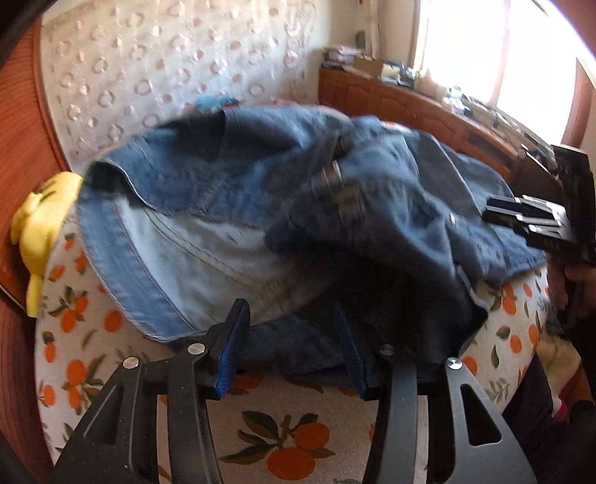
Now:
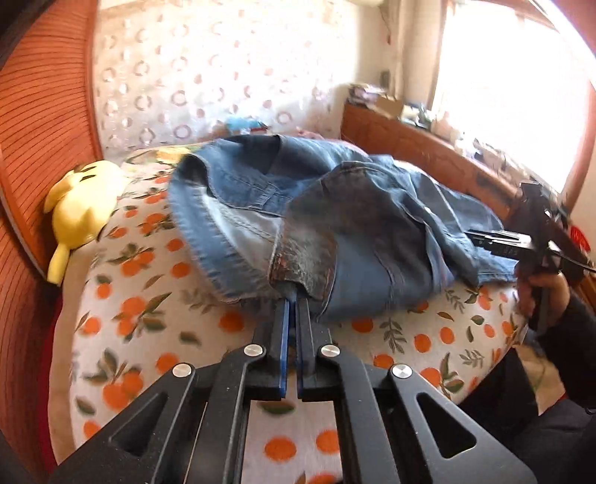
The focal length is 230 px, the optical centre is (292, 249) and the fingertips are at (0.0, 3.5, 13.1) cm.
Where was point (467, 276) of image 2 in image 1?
[491, 277]
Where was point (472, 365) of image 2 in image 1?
[496, 400]
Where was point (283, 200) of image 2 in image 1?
[233, 195]
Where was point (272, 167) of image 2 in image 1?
[221, 150]
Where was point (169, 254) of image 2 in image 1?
[100, 300]
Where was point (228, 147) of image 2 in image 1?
[158, 138]
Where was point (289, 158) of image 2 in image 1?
[241, 136]
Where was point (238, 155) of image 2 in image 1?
[173, 144]
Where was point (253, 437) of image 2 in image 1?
out of view
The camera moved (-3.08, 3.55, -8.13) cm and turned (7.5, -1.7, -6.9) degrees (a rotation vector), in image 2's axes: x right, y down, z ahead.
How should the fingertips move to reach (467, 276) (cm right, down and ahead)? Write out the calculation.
Same point in image 1: (491, 277)
Lens distortion: too large to triangulate
Depth by eye ≈ 22.7 cm
Right of the camera ≈ 22.2 cm
Down from the camera ≈ 3.4 cm
From the fingertips = (right, down, depth) - fingertips = (22.2, 3.4, 22.7) - (0.0, 3.5, 13.1) = (22.2, -0.1, 9.6) cm
Would the fingertips close on that exact spot? no
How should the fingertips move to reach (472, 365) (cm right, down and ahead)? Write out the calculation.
Same point in image 1: (496, 400)
Lens distortion: too large to triangulate
Depth by eye ≈ 15.5 cm
Right of the camera ≈ 18.1 cm
Down from the camera ≈ 11.7 cm
From the fingertips = (right, down, depth) - fingertips = (18.1, 11.7, 15.5) - (0.0, 3.5, 13.1) = (18.1, 8.2, 2.4) cm
Would the fingertips close on that exact spot? no
